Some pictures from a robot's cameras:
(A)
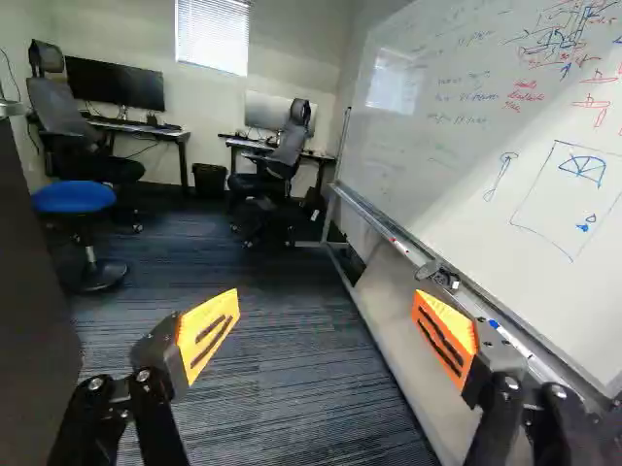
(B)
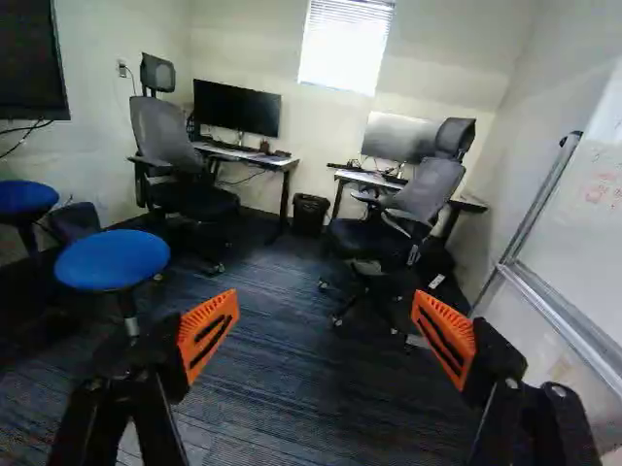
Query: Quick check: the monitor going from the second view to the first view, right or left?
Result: left
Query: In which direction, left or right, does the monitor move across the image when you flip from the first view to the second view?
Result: right
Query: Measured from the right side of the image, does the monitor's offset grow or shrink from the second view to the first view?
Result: grow
